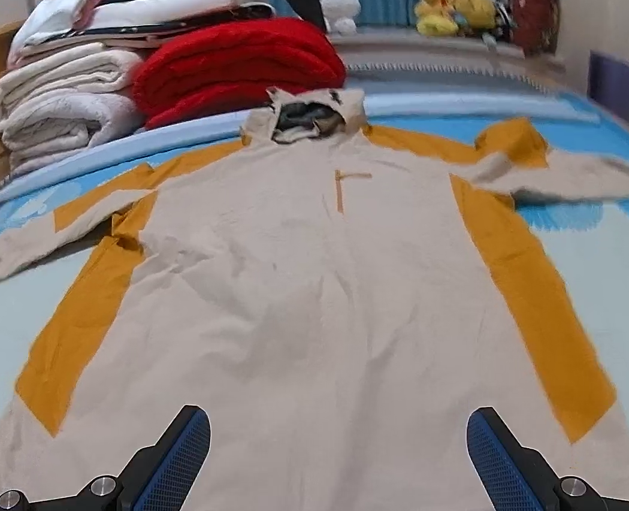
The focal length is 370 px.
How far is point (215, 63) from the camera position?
0.837 meters

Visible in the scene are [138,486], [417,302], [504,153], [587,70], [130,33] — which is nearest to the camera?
[138,486]

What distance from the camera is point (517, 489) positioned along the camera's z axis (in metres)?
0.062

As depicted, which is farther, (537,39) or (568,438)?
(537,39)

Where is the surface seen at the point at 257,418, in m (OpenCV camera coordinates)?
(-0.046, 0.125, 0.264)

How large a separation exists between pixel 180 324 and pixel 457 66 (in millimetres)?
1430

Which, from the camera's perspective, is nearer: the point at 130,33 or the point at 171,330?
the point at 171,330

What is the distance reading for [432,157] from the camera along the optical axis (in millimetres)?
614

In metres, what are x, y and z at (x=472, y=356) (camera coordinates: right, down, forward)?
(0.135, 0.084, 0.287)

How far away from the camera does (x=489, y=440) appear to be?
0.268 ft

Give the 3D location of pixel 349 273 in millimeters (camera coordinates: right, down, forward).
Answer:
(37, 19, 390)

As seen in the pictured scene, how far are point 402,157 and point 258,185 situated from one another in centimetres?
25.1

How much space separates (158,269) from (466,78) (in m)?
1.255

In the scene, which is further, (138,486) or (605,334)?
(605,334)

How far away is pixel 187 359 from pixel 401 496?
0.724ft

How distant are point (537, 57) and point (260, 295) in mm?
1529

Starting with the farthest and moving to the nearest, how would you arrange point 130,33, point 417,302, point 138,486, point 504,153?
point 130,33, point 504,153, point 417,302, point 138,486

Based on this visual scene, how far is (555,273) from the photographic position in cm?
35.6

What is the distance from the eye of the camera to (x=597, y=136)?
72.1cm

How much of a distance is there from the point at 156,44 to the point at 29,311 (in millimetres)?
856

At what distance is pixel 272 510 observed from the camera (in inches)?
8.02

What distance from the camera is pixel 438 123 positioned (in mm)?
777

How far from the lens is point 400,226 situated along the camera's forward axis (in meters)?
0.455
